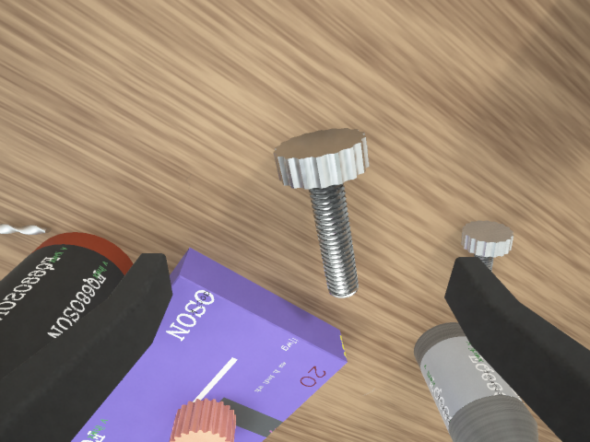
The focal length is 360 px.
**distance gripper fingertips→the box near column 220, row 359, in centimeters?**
13.5

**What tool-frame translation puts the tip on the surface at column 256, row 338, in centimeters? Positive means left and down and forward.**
3.0, 9.3, 5.7

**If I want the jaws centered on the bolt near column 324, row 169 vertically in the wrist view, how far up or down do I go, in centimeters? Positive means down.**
-2.5

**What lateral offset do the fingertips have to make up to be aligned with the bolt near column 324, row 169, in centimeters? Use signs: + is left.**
-0.8

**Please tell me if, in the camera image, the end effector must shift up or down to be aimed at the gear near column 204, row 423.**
down

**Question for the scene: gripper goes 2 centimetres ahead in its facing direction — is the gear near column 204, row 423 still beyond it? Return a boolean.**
True

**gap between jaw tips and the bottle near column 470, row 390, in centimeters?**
16.5

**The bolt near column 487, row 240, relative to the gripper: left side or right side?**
right

